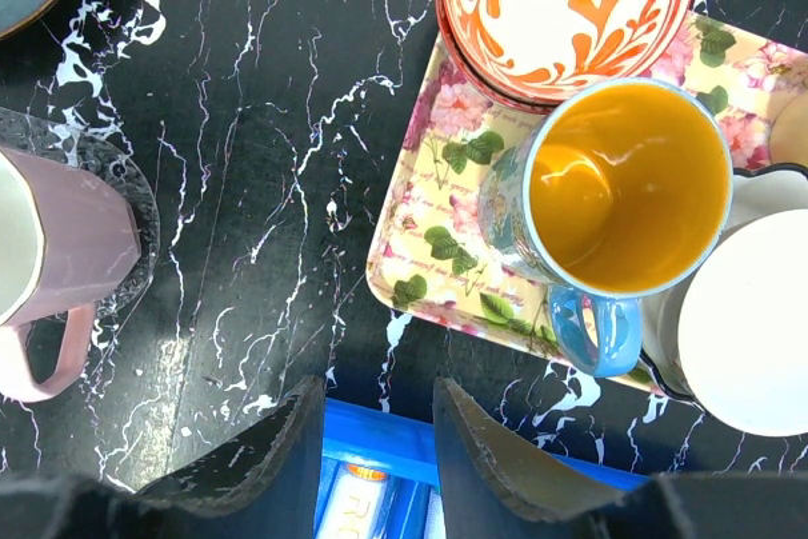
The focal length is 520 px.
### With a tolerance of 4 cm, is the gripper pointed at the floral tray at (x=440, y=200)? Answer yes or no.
No

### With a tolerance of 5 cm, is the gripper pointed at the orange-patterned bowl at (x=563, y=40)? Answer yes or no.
No

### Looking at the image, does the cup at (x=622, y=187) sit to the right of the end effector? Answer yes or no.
Yes

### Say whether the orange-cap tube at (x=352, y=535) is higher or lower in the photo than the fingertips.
The orange-cap tube at (x=352, y=535) is lower in the photo.

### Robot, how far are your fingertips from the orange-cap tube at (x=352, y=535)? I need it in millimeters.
Looks like 200 mm.

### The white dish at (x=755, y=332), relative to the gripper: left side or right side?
The answer is right.

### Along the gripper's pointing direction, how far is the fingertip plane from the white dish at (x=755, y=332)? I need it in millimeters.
84 mm along the approach axis.

